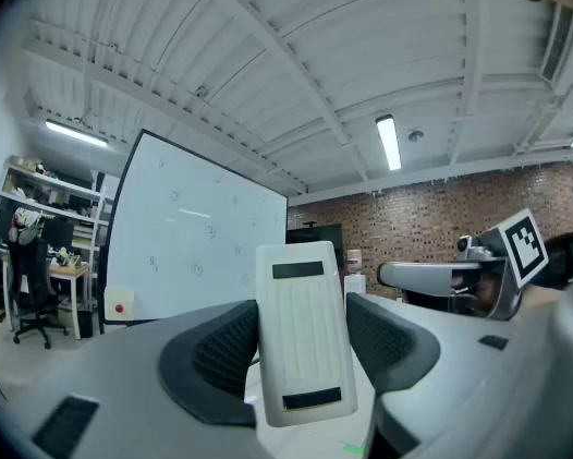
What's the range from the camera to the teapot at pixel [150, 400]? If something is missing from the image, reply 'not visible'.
not visible
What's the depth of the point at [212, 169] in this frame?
around 0.92 m
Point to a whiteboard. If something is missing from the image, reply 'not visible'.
[186, 248]
